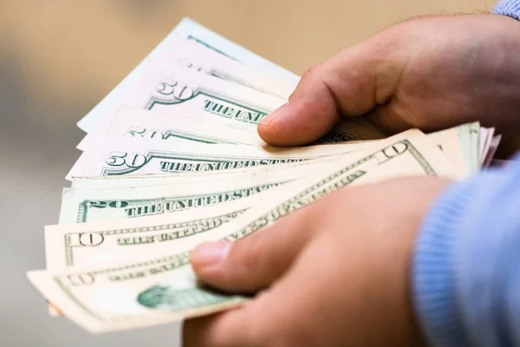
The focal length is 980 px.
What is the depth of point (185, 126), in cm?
44.2
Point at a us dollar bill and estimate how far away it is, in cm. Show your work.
Position in the image: (173, 270)
Endpoints: (69, 315), (433, 145)
Size in pixels = sqrt((433 - 69)^2 + (315 - 145)^2) = 402 px
True size ≈ 13.5 cm
Distance = focal length * true size / size in pixels = 980 * 13.5 / 402 = 32.9 cm
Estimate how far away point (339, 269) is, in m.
0.29
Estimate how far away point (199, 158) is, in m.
0.42
